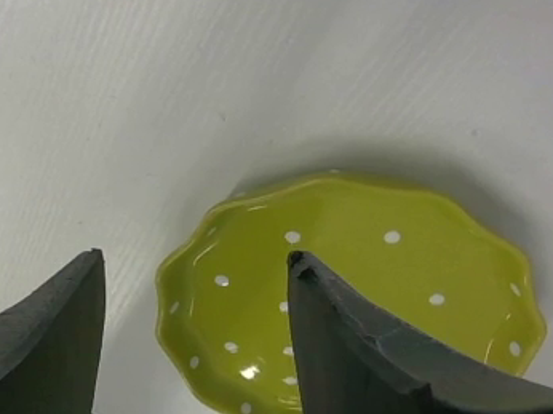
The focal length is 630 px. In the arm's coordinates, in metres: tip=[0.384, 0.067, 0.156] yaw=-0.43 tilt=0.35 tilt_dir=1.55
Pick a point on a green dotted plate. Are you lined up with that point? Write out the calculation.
Green dotted plate: at (403, 243)
Going straight down, the gripper lands at: (244, 50)
Offset right in the image ≈ 0.081 m
Offset up in the image ≈ -0.088 m
Image right, in the arm's axes = (cos(yaw), sin(yaw)) = (cos(-0.43), sin(-0.43)) = (0.909, -0.417)
Image up, in the arm's axes = (-sin(yaw), cos(yaw)) = (0.417, 0.909)
Move = offset right * image right + offset up * image up = 0.081 * (0.909, -0.417) + (-0.088) * (0.417, 0.909) = (0.037, -0.114) m
Goal = tip + move = (0.384, 0.067) + (0.037, -0.114) = (0.421, -0.047) m
Distance to move = sqrt(0.037^2 + (-0.114)^2) = 0.120 m
Lined up (within 0.02 m)? 0.120 >= 0.02, so no
